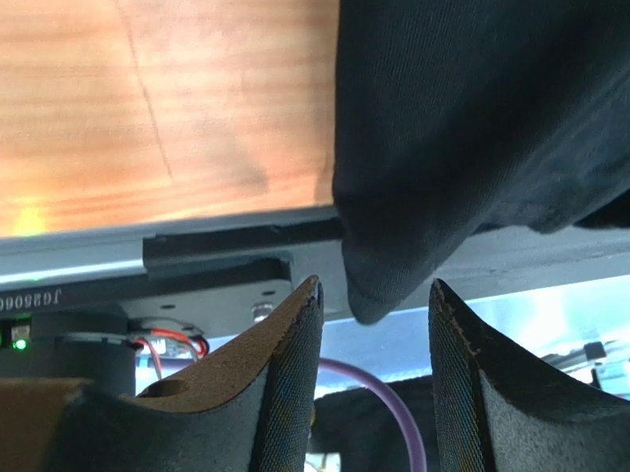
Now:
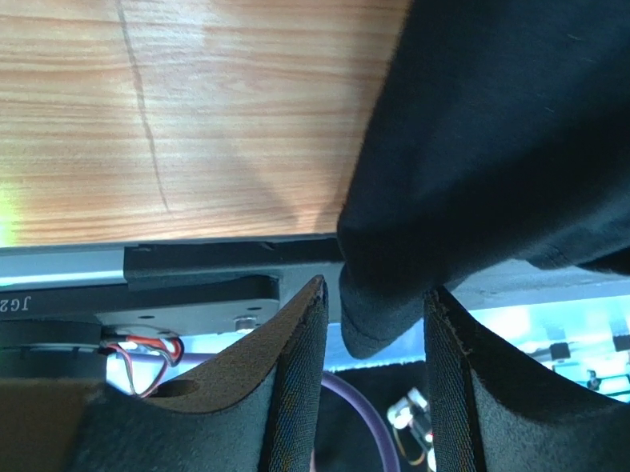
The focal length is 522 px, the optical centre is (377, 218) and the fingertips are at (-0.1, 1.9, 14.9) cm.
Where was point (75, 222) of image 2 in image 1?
[93, 200]
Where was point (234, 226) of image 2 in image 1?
[239, 199]
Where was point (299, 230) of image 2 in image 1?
[301, 202]
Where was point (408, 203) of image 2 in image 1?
[391, 155]
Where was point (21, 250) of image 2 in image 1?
[49, 239]
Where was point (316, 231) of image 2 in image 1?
[316, 203]
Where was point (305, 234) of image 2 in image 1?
[306, 207]
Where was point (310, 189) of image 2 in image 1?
[302, 151]
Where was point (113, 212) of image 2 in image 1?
[125, 187]
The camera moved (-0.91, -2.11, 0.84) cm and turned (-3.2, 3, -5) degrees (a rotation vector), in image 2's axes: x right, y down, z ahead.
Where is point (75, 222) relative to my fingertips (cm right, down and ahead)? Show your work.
Match in image 1: (93, 200)
Lens distortion: small
Corrected for the turn = (93, 200) rotated by (3.2, -3, 5) degrees = (59, 143)
Shift in y = 143 - 222 = -79 px
Pixels from centre = 143 - 218 = -75 px
Depth = (focal length × move down - pixels from centre × move ahead) / shift = (522 × (-2.11) - (-75) × 0.84) / (-79) = (-1101.42 - (-63)) / (-79) = -1038.42 / (-79) = 13.1 cm
Right of the camera = (x - centre x) × depth / focal length = (75 - 377) × 13.1 / 522 = -7.6 cm
Down from the camera = (y - centre y) × depth / focal length = (222 - 218) × 13.1 / 522 = 0.1 cm
From the fingertips = (right, down, depth) - fingertips = (-7.6, 0.1, 13.1) - (-0.1, 1.9, 14.9) = (-7.5, -1.8, -1.8) cm
Between the fingers? no
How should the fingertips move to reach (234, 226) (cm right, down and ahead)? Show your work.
Match in image 1: (239, 199)
Lens distortion: small
Corrected for the turn = (239, 199) rotated by (3.2, -3, 5) degrees = (212, 156)
Shift in y = 156 - 226 = -70 px
Pixels from centre = 156 - 218 = -62 px
Depth = (focal length × move down - pixels from centre × move ahead) / shift = (522 × (-2.11) - (-62) × 0.84) / (-70) = (-1101.42 - (-52.08)) / (-70) = -1049.34 / (-70) = 15.0 cm
Right of the camera = (x - centre x) × depth / focal length = (234 - 377) × 15.0 / 522 = -4.1 cm
Down from the camera = (y - centre y) × depth / focal length = (226 - 218) × 15.0 / 522 = 0.2 cm
From the fingertips = (right, down, depth) - fingertips = (-4.1, 0.2, 15.0) - (-0.1, 1.9, 14.9) = (-4.0, -1.7, 0.1) cm
Between the fingers? maybe
